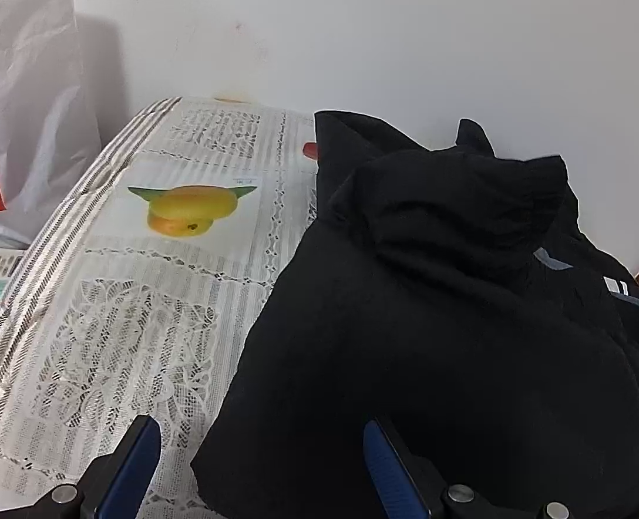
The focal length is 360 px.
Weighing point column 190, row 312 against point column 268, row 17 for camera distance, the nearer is point column 190, row 312.
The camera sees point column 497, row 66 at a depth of 35.6 cm.
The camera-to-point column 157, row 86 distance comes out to 36.0 cm.
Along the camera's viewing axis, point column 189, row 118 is 31.6 cm out.
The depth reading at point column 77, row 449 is 10.2 cm.
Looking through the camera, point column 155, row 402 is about 12.9 cm away.
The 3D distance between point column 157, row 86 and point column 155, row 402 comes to 37.3 cm.
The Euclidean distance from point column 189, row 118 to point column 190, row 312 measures 23.1 cm.
